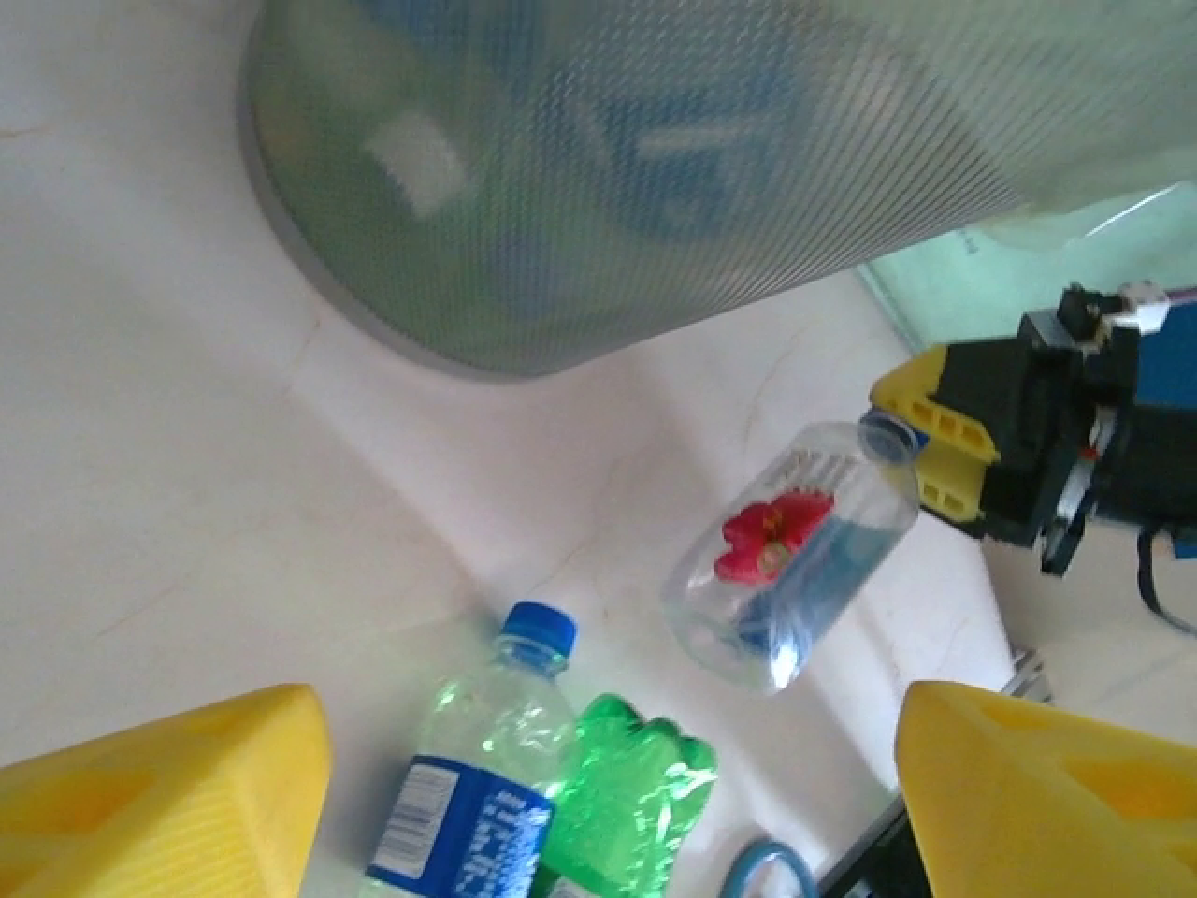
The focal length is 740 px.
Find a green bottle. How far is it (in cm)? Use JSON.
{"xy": [638, 794], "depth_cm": 28.0}
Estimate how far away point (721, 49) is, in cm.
15.3
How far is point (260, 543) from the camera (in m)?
0.267
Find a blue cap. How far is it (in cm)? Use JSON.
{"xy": [533, 622], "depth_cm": 30.0}
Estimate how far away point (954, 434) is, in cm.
31.5
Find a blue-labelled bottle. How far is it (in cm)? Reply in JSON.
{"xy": [468, 827], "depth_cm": 24.1}
